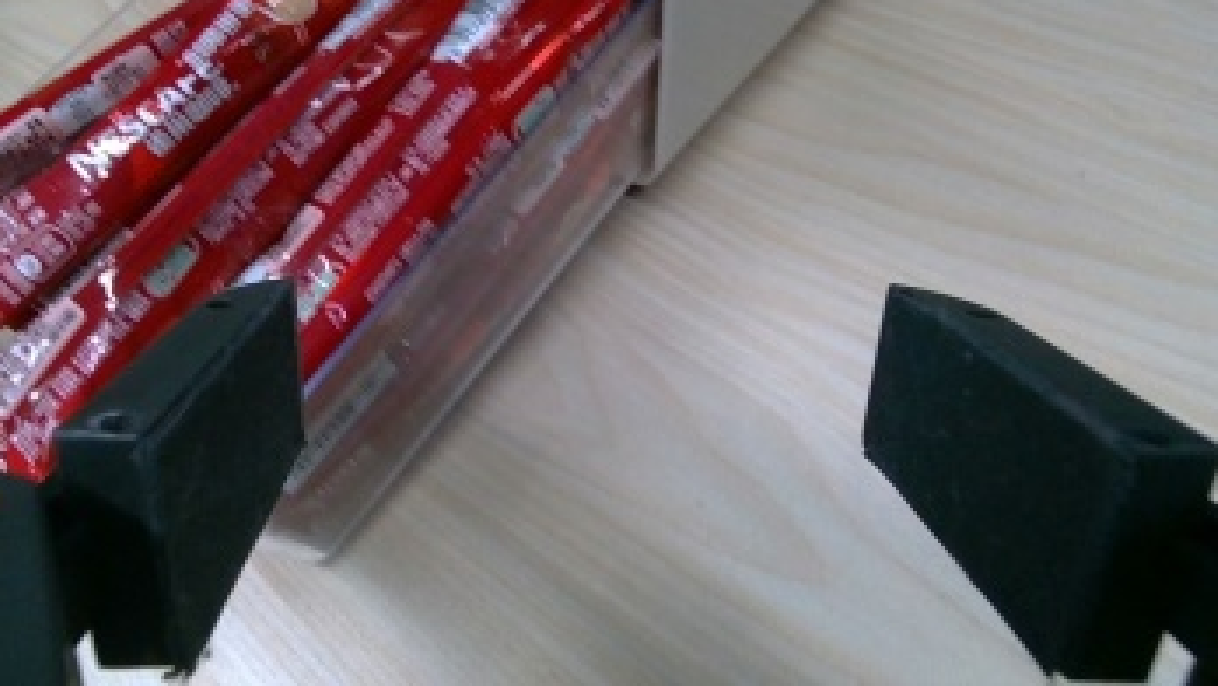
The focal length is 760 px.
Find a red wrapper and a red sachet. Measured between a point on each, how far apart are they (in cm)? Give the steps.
Red wrapper: at (19, 250), depth ≈ 16.5 cm
Red sachet: at (1, 411), depth ≈ 14.0 cm
Difference across the image ≈ 3.3 cm
Depth difference = 16.5 - 14.0 = 2.5 cm
Distance = sqrt(difference across the image^2 + depth difference^2) = sqrt(3.3^2 + 2.5^2) = 4.1 cm
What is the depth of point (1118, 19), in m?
0.262
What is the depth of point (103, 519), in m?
0.063
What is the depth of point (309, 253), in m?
0.156
